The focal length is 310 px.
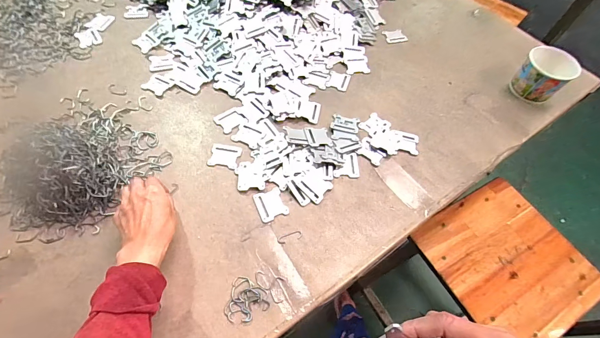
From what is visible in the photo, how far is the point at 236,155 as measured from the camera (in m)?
0.526

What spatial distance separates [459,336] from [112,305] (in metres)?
0.314

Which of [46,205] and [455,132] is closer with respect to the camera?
[46,205]

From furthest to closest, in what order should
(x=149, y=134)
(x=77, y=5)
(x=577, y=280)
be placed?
(x=77, y=5)
(x=577, y=280)
(x=149, y=134)

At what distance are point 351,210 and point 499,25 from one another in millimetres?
652

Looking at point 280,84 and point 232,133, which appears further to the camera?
point 280,84

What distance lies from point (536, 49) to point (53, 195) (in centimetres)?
86.8

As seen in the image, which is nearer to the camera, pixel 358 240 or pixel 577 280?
pixel 358 240

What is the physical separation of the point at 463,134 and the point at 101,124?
659 mm

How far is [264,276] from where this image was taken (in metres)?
0.427

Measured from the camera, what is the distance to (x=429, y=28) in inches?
29.60

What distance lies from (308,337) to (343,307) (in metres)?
0.152

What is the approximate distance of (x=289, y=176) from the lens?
499 millimetres

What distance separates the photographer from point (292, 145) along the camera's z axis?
0.524 m

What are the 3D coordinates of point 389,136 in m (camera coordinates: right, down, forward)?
(0.163, -0.059, 0.556)

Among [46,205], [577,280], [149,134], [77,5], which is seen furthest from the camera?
[77,5]

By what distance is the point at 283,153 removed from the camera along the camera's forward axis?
20.48 inches

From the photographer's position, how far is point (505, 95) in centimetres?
63.4

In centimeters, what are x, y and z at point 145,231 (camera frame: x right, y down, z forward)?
(-18.9, 7.6, 37.4)

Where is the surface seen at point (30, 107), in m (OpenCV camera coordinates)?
(-0.489, -0.112, 0.556)

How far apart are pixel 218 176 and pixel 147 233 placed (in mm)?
157

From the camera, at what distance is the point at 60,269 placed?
0.416m

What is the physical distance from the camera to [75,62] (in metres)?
0.620
